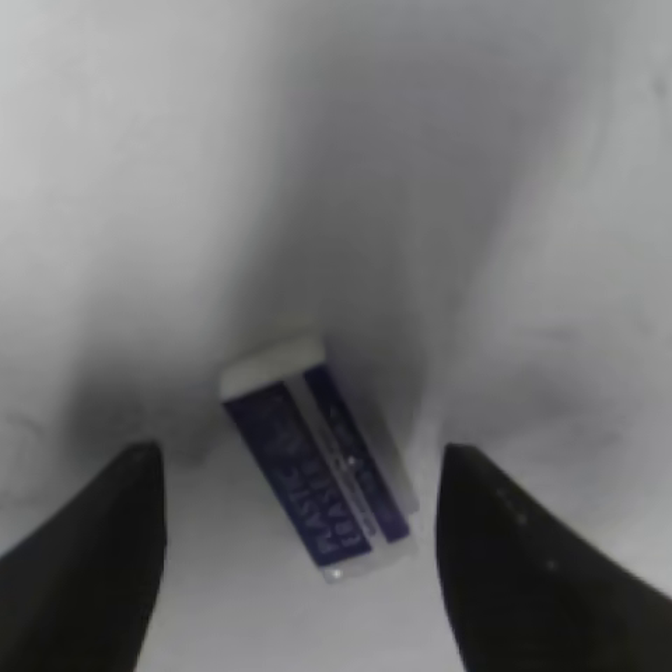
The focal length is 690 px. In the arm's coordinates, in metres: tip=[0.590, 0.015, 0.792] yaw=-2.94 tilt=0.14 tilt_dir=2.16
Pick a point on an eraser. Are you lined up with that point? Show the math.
Eraser: at (321, 454)
Going straight down, the gripper lands at: (297, 473)
Offset right in the image: about 0.005 m
Offset up in the image: about 0.004 m
Image right, in the arm's axes = (cos(yaw), sin(yaw)) = (cos(-2.94), sin(-2.94)) = (-0.980, -0.200)
Image up, in the arm's axes = (-sin(yaw), cos(yaw)) = (0.200, -0.980)
Move = offset right * image right + offset up * image up = 0.005 * (-0.980, -0.200) + 0.004 * (0.200, -0.980) = (-0.004, -0.005) m
Target = tip + move = (0.590, 0.015) + (-0.004, -0.005) = (0.586, 0.010) m
Distance to move = sqrt((-0.004)^2 + (-0.005)^2) = 0.006 m
Lined up (within 0.02 m)? 0.006 < 0.02, so yes
